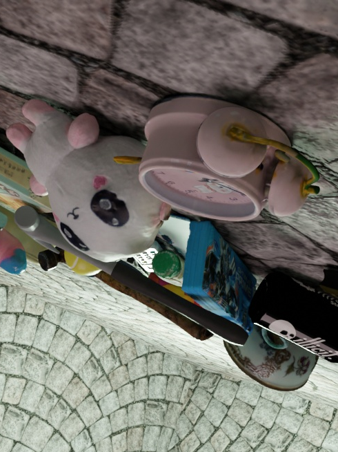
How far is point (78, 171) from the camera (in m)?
0.558
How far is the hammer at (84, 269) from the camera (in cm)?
91.9
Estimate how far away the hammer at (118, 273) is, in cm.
78.0
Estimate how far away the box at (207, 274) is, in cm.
87.1
